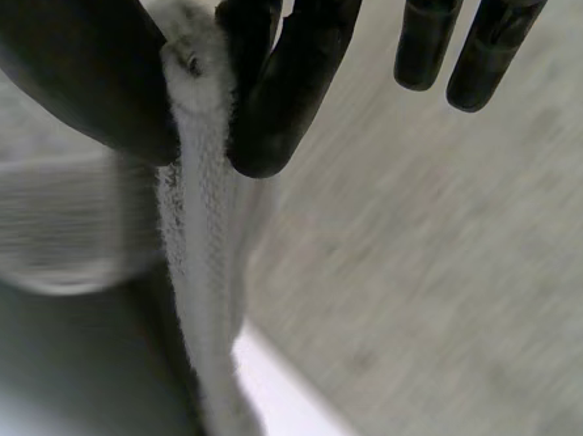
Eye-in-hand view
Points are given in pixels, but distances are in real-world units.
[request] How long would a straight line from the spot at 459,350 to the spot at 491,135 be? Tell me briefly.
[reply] It comes to 234 mm.
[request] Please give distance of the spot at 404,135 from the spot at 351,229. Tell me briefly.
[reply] roughly 127 mm
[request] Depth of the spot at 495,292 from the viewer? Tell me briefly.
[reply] Its depth is about 546 mm.
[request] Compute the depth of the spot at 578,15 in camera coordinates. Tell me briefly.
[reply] I'd estimate 552 mm.
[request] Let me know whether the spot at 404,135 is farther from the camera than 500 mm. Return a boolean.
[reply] true
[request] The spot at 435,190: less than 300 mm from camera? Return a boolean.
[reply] false
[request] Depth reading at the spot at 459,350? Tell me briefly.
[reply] Roughly 552 mm from the viewpoint.
